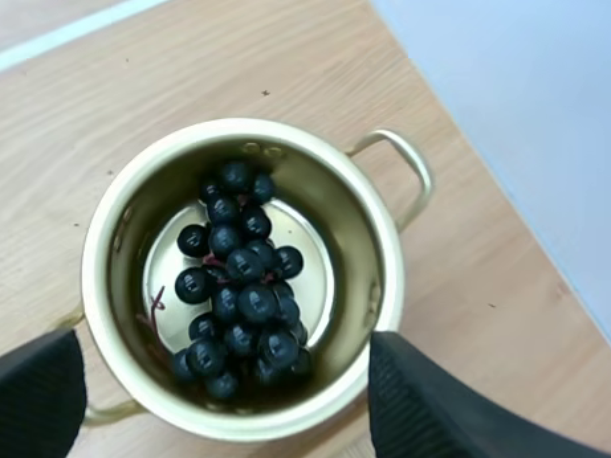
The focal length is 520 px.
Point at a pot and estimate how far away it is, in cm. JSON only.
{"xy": [329, 212], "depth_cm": 31.9}
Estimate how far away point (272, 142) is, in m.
0.286
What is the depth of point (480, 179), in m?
0.378
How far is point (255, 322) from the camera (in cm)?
25.9
